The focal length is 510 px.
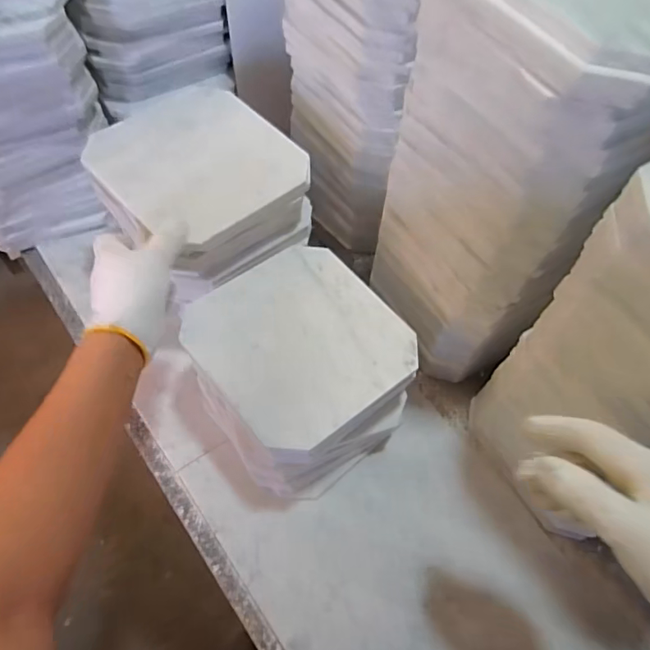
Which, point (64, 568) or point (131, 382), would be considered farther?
point (131, 382)

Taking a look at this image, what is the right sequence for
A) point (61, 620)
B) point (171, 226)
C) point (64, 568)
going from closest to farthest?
point (64, 568) → point (171, 226) → point (61, 620)

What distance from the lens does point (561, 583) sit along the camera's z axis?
53.2 centimetres

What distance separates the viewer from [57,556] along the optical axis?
0.301 meters

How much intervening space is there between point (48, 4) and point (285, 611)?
0.669 metres

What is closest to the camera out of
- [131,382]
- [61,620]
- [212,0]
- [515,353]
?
[131,382]

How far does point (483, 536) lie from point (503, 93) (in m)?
0.438

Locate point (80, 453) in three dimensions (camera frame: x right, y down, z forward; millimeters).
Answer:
(-169, 89, 333)

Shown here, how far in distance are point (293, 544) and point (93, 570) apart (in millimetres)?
946

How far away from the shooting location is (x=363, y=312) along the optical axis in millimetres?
546

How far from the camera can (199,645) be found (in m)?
1.144

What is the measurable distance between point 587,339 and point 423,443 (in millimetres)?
252

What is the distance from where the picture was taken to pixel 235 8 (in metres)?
0.692

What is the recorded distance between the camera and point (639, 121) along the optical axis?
362 mm

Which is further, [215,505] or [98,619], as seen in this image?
[98,619]

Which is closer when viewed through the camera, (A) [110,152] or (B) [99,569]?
(A) [110,152]

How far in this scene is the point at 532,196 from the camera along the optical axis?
0.419 metres

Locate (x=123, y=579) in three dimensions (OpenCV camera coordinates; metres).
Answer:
(-0.506, 0.642, 1.191)

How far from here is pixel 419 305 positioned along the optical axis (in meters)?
0.614

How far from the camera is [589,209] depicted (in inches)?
16.49

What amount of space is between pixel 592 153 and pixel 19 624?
1.546 ft

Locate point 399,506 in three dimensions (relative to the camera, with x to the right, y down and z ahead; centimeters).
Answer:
(8.4, 21.1, 56.9)

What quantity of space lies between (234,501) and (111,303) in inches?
10.75
